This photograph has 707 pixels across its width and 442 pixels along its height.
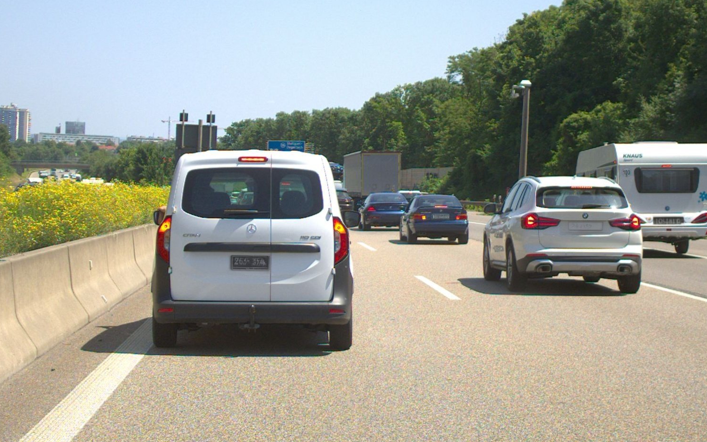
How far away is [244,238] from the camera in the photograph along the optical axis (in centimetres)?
1358

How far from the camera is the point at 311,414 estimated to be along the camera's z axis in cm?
1065

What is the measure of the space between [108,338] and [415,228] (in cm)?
3206

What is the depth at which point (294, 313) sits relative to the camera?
44.4ft

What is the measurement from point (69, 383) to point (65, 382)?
9cm

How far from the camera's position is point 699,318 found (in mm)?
19068

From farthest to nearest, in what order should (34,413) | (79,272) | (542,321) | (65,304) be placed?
(542,321)
(79,272)
(65,304)
(34,413)

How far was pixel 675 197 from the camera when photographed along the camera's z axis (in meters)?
35.7

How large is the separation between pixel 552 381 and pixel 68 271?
5.47 meters

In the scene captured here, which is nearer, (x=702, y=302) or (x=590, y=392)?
(x=590, y=392)

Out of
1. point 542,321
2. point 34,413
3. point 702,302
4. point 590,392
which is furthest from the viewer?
point 702,302

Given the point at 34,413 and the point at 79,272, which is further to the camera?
the point at 79,272

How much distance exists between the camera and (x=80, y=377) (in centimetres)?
1246

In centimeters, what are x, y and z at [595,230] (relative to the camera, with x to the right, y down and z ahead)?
(331, 14, 2231)

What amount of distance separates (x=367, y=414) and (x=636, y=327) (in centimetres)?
759

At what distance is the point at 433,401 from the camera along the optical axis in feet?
37.5

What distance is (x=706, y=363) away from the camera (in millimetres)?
14310

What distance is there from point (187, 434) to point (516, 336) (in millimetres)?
7165

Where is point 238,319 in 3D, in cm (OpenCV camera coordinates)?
(-96, 81, 1346)

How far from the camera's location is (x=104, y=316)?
17.2 metres

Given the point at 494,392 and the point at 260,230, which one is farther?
the point at 260,230

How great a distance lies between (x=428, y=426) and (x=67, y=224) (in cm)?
1009

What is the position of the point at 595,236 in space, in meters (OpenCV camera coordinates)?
(3.31, 0.21, 22.28)
